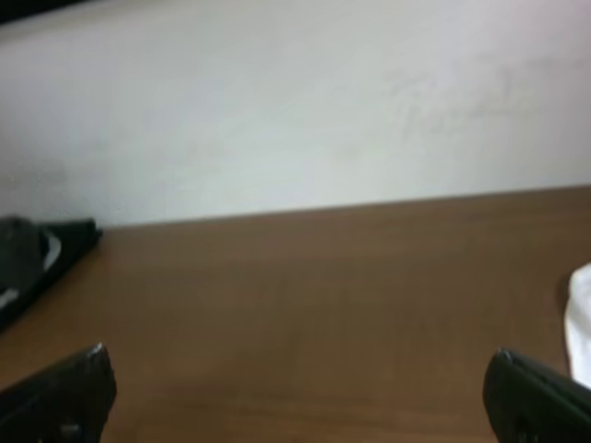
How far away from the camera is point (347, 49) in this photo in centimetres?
56.8

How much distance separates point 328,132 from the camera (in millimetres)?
639

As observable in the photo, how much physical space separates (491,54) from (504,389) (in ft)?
1.843

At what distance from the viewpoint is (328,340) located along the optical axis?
1.427ft

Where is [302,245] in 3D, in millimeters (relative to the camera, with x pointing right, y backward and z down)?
(11, -612, 37)

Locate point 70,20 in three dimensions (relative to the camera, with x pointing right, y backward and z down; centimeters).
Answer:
(-35.6, -63.0, -32.0)

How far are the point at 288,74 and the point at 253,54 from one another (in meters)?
0.061

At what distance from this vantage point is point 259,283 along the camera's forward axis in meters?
0.553

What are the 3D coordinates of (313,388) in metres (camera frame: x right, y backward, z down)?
(0.017, -0.386, 0.162)

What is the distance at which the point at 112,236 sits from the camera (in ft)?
2.605

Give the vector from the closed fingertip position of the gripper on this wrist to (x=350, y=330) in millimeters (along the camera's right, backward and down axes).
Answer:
(60, -345, 86)

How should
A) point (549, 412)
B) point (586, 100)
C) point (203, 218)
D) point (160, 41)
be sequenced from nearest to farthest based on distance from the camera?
point (549, 412)
point (586, 100)
point (160, 41)
point (203, 218)

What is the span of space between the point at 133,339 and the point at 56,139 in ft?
1.525

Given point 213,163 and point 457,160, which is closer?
point 457,160

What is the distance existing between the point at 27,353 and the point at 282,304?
0.350 meters

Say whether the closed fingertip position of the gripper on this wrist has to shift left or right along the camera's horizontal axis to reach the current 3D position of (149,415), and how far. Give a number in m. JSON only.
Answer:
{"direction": "left", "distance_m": 0.148}

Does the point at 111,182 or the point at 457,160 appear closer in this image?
the point at 457,160

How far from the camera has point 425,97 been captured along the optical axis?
581 millimetres

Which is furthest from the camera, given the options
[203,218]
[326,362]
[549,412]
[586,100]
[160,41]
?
[203,218]

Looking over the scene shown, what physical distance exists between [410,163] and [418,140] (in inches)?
1.52

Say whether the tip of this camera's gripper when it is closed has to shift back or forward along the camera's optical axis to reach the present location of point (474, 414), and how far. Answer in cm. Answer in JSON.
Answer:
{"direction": "forward", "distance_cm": 23.5}

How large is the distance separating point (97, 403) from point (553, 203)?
63.0 cm

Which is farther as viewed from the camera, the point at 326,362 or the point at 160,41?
the point at 160,41

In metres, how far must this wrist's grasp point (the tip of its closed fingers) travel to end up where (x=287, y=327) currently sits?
0.382

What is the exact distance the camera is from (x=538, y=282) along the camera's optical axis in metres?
0.440

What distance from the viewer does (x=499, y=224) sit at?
54.6cm

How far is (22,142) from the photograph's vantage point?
77.6 centimetres
